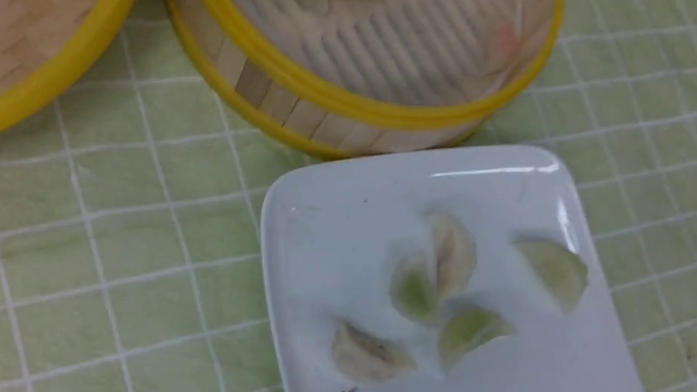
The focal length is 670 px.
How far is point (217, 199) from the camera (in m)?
0.41
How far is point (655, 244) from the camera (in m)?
0.51
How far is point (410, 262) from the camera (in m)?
0.43
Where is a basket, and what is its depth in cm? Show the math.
Location: (360, 77)
Edges: (206, 79), (532, 79)
Span in the image = 532 − 206 = 326 px
Real span ≈ 20.2 cm
Distance from the camera = focal length × real span / span in the image = 670 × 20.2 / 326 = 41.5 cm
